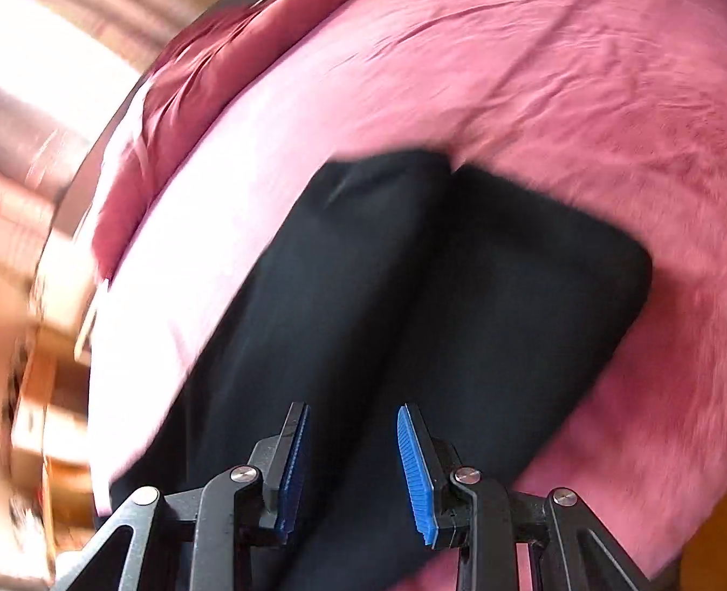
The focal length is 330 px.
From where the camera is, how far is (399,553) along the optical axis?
12.8cm

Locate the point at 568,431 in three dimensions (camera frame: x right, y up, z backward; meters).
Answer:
(0.092, -0.058, -0.117)

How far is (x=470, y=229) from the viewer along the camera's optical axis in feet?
0.613

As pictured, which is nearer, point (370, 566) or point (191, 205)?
point (370, 566)

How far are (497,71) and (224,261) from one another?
352 millimetres

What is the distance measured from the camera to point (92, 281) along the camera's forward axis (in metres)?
1.421

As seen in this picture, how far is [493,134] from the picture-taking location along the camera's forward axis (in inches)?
8.43

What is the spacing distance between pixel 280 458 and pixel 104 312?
1.064 metres

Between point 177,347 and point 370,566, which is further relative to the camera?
point 177,347

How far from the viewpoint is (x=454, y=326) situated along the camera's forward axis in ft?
0.549

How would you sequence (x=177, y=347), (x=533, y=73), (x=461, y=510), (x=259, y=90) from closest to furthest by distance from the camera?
1. (x=461, y=510)
2. (x=533, y=73)
3. (x=177, y=347)
4. (x=259, y=90)

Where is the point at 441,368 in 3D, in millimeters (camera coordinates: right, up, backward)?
(40, -37, -162)

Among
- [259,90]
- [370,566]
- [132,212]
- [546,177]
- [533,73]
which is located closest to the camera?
[370,566]

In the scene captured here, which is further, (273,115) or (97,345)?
(97,345)

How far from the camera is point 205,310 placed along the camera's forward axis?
335 mm

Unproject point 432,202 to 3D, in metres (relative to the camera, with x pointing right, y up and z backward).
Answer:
(0.042, 0.057, -0.193)

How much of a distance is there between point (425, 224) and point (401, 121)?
0.152 metres

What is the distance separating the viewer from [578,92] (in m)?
0.184

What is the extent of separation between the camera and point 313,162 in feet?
1.092

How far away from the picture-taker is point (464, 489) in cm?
6.6

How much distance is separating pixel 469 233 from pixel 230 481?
0.173 metres

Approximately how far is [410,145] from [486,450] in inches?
8.95

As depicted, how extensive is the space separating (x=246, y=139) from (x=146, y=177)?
1.881ft
